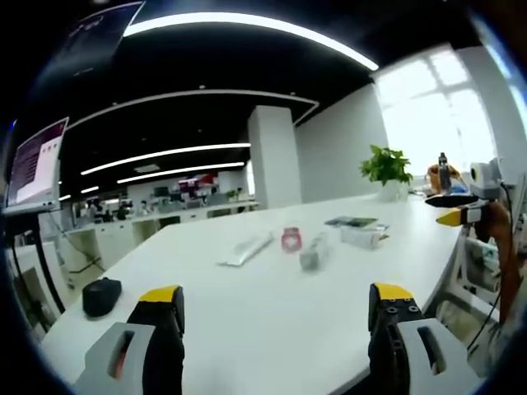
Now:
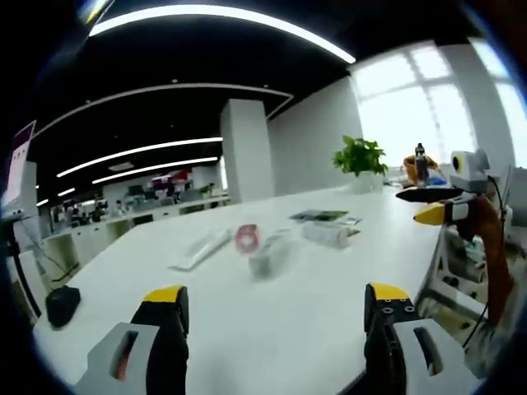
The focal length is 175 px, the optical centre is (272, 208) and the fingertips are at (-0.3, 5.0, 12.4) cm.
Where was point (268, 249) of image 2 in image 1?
[315, 248]
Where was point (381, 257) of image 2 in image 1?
[408, 260]
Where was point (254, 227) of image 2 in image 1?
[296, 230]
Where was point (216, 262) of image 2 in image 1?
[263, 259]
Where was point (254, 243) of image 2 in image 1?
[298, 243]
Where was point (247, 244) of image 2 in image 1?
[291, 245]
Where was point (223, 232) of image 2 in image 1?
[267, 233]
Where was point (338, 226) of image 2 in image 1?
[370, 231]
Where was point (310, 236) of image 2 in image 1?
[346, 239]
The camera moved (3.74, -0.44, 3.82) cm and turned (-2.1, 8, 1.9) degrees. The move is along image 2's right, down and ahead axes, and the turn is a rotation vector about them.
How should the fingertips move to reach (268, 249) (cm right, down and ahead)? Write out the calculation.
In image 1: (315, 248)
Lens distortion: too large to triangulate
Depth ≈ 22.6 cm
Right of the camera ≈ -0.5 cm
Down from the camera ≈ 5.5 cm
Offset = (right, down, depth) - fingertips = (-0.5, 5.5, 22.6) - (-0.3, 5.0, 12.4) = (-0.2, 0.5, 10.2) cm
Between the fingers? no
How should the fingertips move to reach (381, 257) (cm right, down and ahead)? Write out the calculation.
In image 1: (408, 260)
Lens distortion: too large to triangulate
Depth ≈ 20.0 cm
Right of the camera ≈ 15.1 cm
Down from the camera ≈ 6.9 cm
Offset = (right, down, depth) - fingertips = (15.1, 6.9, 20.0) - (-0.3, 5.0, 12.4) = (15.4, 1.9, 7.6) cm
Between the fingers? no
